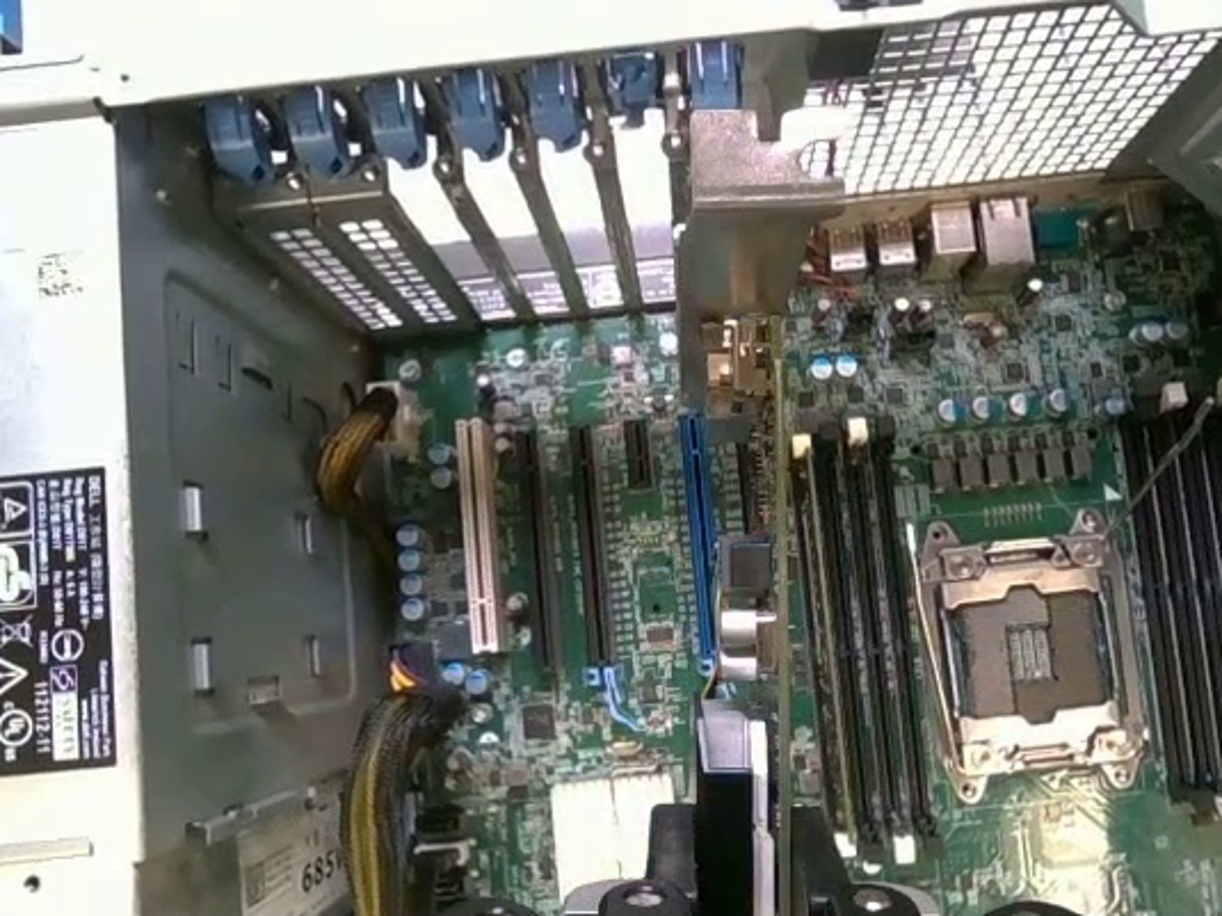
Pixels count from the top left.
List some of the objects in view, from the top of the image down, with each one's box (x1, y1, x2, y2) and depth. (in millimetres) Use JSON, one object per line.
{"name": "blue plastic part", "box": [688, 41, 742, 110], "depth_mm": 217}
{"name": "blue plastic part", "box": [605, 53, 658, 128], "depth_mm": 216}
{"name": "blue plastic part", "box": [525, 59, 585, 151], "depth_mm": 220}
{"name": "blue plastic part", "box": [441, 69, 505, 162], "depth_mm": 219}
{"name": "blue plastic part", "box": [361, 78, 429, 169], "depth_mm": 221}
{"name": "blue plastic part", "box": [283, 87, 354, 178], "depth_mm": 221}
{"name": "blue plastic part", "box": [203, 96, 274, 185], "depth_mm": 222}
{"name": "black yellow cable bundle", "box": [315, 388, 397, 567], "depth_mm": 272}
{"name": "blue plastic part", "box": [678, 413, 717, 665], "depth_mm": 330}
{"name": "black memory slot", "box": [569, 425, 612, 665], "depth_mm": 339}
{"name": "black memory slot", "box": [813, 425, 889, 847], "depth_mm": 324}
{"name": "black memory slot", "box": [1121, 425, 1199, 800], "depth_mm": 324}
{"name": "black memory slot", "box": [516, 429, 560, 672], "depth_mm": 337}
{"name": "black memory slot", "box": [873, 436, 936, 836], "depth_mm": 331}
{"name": "black memory slot", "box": [845, 445, 916, 834], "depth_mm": 328}
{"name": "black memory slot", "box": [793, 459, 857, 834], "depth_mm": 329}

